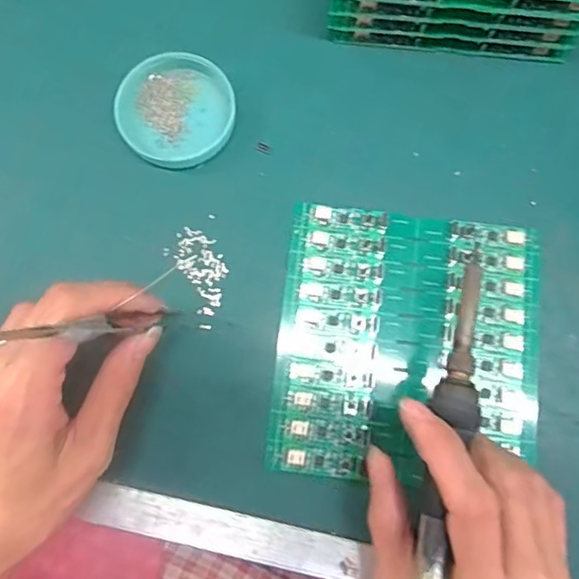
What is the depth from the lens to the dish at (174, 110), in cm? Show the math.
Edge pixels: (112, 110), (236, 110)
Real size across the view ≈ 6.9 cm
Size in pixels = 236 - 112 = 124 px
Focal length ≈ 580 px
Depth = focal length × real size / size in pixels = 580 × 6.9 / 124 = 32.3 cm
